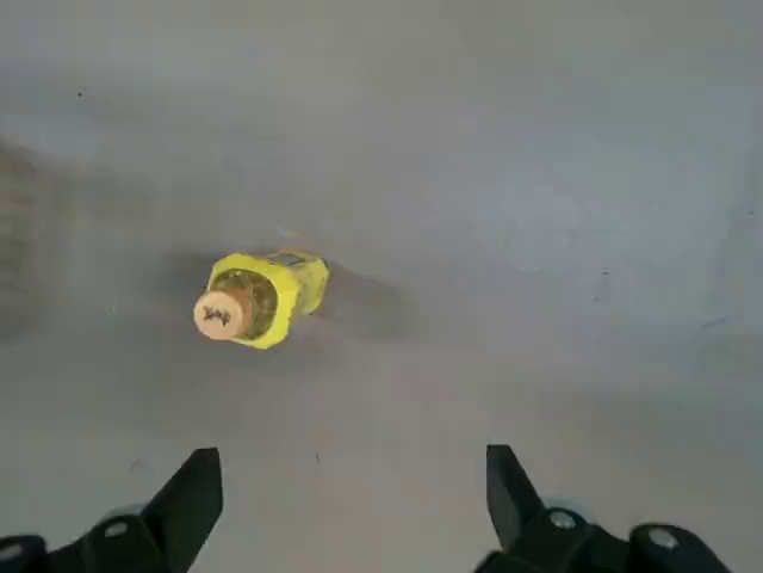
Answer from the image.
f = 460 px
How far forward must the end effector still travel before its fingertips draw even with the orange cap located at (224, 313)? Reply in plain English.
The forward distance from the fingertips along the approach axis to the orange cap located at (224, 313) is 11.4 centimeters.
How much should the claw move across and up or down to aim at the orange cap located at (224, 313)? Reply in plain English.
To point right at the orange cap located at (224, 313), I need to shift 8.3 centimeters to the left and 2.7 centimeters up.
